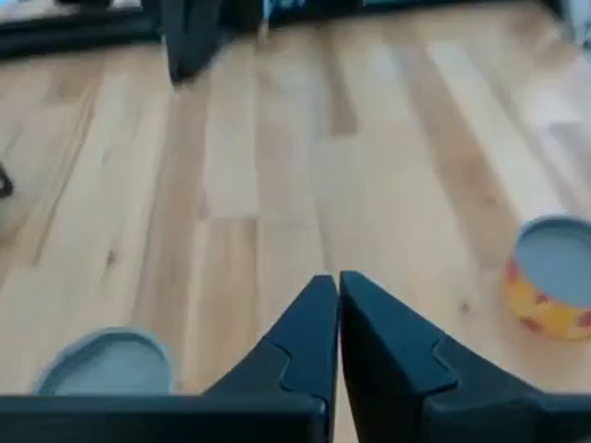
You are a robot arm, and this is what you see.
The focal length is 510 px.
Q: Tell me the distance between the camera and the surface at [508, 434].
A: 1.6 inches
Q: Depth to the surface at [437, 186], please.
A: 14.6 inches
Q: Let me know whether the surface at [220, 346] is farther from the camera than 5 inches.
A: yes
